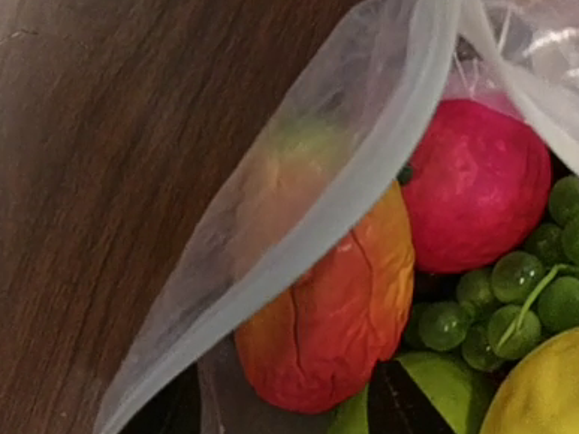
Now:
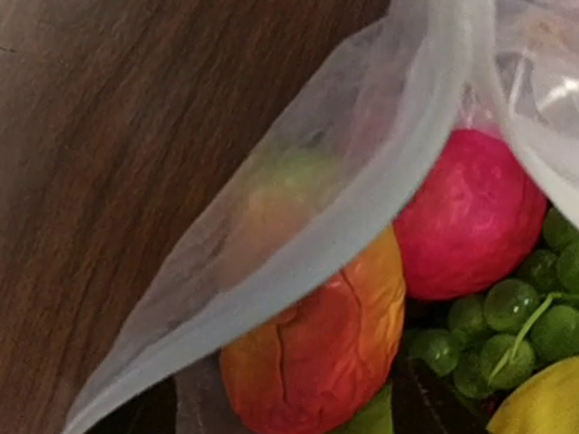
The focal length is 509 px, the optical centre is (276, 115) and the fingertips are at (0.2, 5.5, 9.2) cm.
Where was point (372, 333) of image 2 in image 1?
[383, 298]
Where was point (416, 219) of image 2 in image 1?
[423, 188]
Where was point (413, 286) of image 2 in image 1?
[422, 257]
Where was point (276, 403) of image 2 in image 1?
[289, 369]
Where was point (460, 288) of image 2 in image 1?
[468, 260]
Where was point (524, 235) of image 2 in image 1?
[529, 208]
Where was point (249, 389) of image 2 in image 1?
[262, 355]
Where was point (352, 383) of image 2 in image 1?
[363, 350]
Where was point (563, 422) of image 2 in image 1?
[568, 388]
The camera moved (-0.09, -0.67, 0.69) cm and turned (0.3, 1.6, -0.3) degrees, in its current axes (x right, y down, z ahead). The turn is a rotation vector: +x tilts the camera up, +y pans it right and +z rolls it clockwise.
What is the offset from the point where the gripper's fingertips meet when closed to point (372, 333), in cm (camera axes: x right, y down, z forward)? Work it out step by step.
In image 1: (383, 298)
Lens distortion: too large to triangulate
Estimated depth ≈ 13.1 cm
Right of the camera ≈ 2.7 cm
Down from the camera ≈ 6.1 cm
From the fingertips = (right, down, depth) − fingertips = (2.7, 6.1, 13.1) − (0.2, 5.5, 9.2) = (2.5, 0.6, 3.9) cm
Would closing now pinch that exact spot? no
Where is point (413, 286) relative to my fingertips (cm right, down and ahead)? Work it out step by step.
In image 1: (422, 257)
Lens distortion: too large to triangulate
Estimated depth ≈ 16.0 cm
Right of the camera ≈ 4.6 cm
Down from the camera ≈ 5.7 cm
From the fingertips = (right, down, depth) − fingertips = (4.6, 5.7, 16.0) − (0.2, 5.5, 9.2) = (4.4, 0.2, 6.8) cm
Would closing now pinch that exact spot? no
